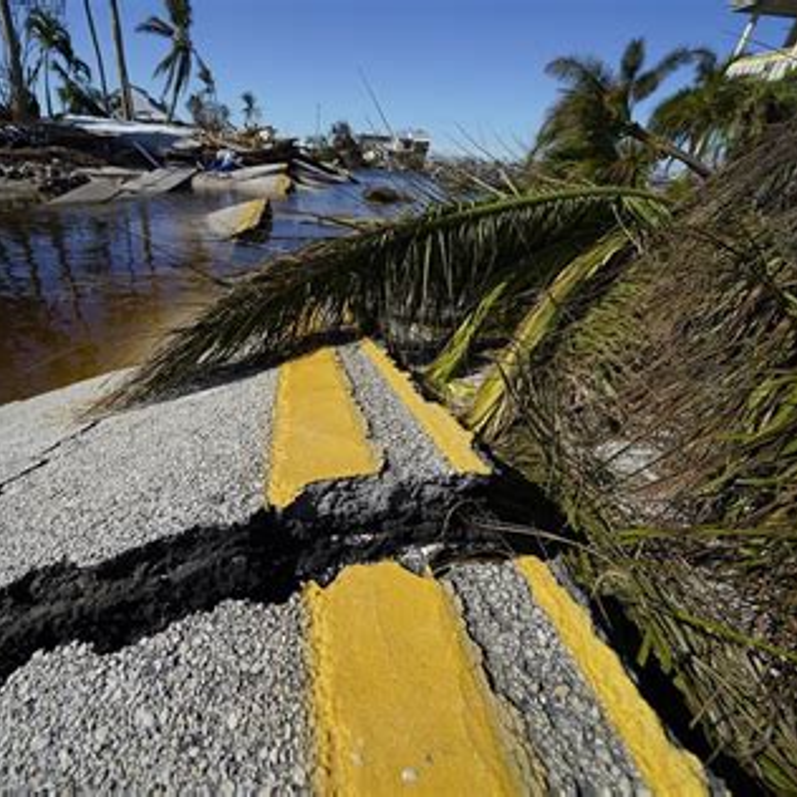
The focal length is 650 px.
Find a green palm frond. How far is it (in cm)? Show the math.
Location: (387, 278)
Edges: (114, 399), (659, 197)
Size in the image = √((659 - 114)² + (399 - 197)²) = 581 px
Physical size ≈ 170.0 cm
Distance = focal length · physical size / size in the image = 650 · 170.0 / 581 = 190.2 cm
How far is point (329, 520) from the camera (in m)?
1.16
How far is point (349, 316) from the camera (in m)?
2.03
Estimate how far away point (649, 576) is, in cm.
101.0
